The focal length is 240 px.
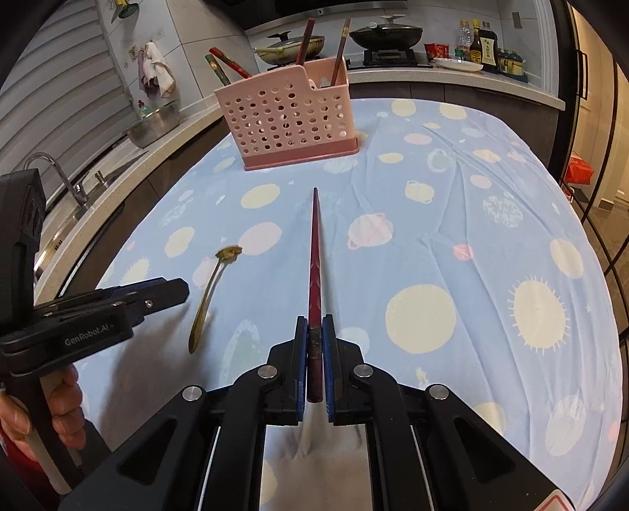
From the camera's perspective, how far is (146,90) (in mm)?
692

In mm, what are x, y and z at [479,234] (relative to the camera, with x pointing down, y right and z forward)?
(-27, 152, 188)

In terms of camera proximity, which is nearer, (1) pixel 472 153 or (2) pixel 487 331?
(2) pixel 487 331

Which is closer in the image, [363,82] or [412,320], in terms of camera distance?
[412,320]

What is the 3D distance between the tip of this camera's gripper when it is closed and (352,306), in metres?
0.053

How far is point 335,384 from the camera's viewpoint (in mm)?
74

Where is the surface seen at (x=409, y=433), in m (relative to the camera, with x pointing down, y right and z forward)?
(0.044, 0.024, 0.049)

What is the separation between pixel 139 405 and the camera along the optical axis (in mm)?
146

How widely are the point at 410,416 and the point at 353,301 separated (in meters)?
0.117

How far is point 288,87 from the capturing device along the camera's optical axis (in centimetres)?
25.6

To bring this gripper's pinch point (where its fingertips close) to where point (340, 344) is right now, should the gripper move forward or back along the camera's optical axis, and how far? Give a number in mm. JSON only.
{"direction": "back", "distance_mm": 32}

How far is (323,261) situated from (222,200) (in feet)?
0.649

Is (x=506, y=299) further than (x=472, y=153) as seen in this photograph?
No

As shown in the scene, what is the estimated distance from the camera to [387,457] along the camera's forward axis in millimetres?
43

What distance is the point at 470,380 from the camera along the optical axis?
11.9 centimetres

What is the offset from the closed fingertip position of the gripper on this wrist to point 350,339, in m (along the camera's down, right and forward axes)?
(0.014, 0.023, 0.031)

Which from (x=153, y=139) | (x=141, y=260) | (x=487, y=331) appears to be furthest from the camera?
(x=153, y=139)

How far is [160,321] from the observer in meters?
0.204

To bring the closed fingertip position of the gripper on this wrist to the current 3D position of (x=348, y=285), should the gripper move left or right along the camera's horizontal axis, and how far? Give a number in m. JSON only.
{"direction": "right", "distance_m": 0.024}

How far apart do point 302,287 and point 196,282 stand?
0.379 feet

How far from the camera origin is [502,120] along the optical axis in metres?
0.563

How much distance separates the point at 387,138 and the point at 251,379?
0.387 m

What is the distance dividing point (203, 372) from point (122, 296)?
0.089 meters

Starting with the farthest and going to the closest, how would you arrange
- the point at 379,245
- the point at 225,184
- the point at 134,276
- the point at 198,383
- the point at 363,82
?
1. the point at 363,82
2. the point at 225,184
3. the point at 134,276
4. the point at 379,245
5. the point at 198,383

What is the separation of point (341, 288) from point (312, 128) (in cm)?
24.1

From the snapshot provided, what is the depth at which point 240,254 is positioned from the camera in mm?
237

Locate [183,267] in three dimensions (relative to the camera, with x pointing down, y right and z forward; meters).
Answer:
(0.003, -0.150, 0.247)
